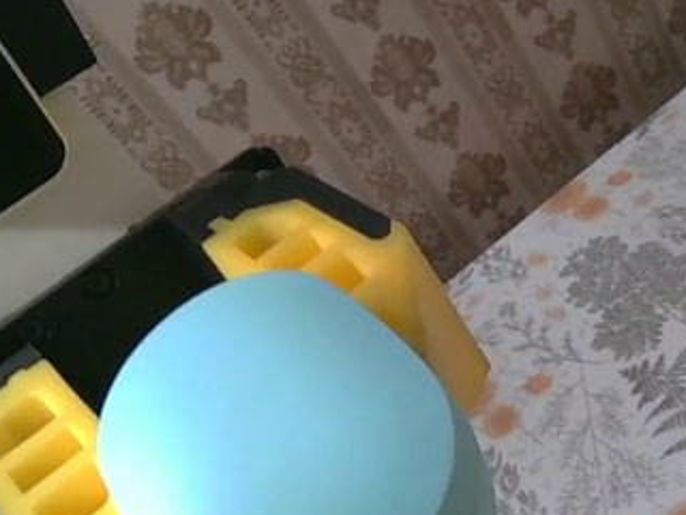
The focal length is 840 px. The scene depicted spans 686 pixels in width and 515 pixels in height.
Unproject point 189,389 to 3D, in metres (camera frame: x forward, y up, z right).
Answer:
(0.113, -0.017, -0.020)

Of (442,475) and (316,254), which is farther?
(316,254)

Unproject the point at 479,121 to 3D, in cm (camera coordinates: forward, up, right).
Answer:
(79.4, 13.0, 13.0)

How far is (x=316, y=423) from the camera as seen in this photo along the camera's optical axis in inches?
3.96

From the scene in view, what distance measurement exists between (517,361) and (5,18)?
52.3 centimetres

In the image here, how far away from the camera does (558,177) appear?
2.763 ft

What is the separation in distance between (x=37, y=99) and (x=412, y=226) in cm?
66.2

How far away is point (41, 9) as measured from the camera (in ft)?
0.560

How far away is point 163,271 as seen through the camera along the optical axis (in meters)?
0.180

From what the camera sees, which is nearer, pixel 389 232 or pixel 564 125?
pixel 389 232

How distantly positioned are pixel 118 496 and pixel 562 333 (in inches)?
21.78

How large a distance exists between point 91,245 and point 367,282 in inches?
2.85

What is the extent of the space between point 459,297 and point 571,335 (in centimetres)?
13.9

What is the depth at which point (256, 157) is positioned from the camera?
20.5 centimetres

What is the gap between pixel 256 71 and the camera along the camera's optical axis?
2.367 feet

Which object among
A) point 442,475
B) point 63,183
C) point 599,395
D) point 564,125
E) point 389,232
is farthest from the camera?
point 564,125

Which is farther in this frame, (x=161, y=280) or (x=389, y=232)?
(x=161, y=280)

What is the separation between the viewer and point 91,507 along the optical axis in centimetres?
13.0

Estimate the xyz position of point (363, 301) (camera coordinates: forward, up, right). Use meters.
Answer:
(0.138, -0.007, 0.004)

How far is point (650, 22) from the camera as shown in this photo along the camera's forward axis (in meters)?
0.803

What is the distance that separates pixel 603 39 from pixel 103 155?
27.75 inches

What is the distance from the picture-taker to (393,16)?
0.734 meters

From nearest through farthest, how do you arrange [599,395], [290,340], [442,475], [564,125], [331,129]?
1. [442,475]
2. [290,340]
3. [599,395]
4. [331,129]
5. [564,125]
